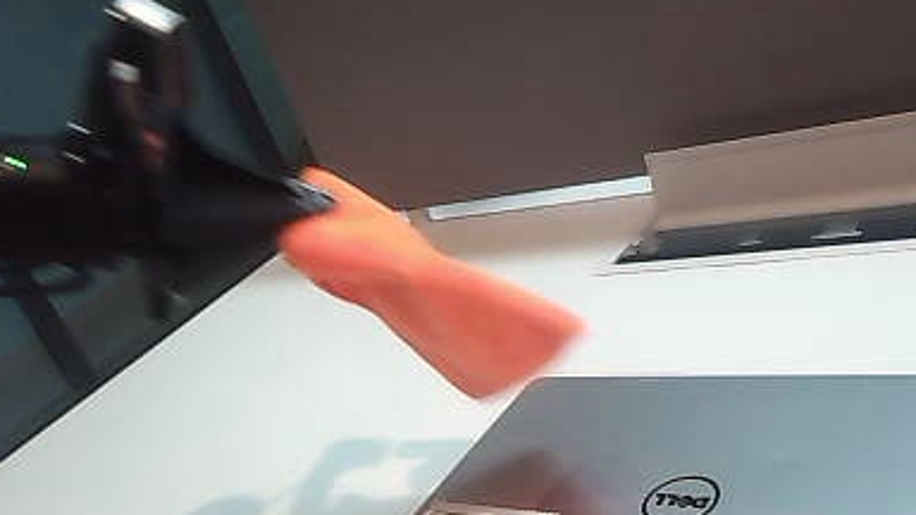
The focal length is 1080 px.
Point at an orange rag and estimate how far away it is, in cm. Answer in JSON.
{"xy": [480, 327], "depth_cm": 53.6}
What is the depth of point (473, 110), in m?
1.042
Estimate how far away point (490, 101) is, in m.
1.025
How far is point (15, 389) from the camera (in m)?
3.058
